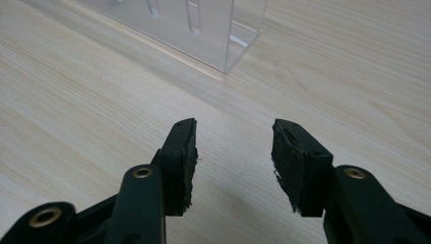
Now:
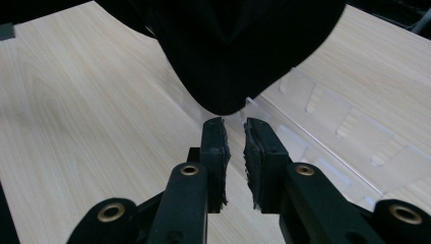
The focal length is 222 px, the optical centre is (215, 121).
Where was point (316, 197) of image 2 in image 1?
on the gripper
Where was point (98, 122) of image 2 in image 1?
out of view
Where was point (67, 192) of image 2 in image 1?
out of view
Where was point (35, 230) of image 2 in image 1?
out of view
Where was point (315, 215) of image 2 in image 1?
on the gripper
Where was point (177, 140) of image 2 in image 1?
[23, 34]
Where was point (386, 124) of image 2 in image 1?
out of view
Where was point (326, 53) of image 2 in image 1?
out of view
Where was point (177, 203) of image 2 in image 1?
on the gripper
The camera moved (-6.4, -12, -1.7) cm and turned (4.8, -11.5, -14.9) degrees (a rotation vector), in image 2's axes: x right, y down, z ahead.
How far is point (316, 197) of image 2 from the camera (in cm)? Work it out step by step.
In image 1: it moves with the camera, so can't triangulate
Estimated depth ≈ 6.1 cm
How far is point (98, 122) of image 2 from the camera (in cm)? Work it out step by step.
In image 1: out of view, so can't triangulate
Estimated depth ≈ 26.5 cm
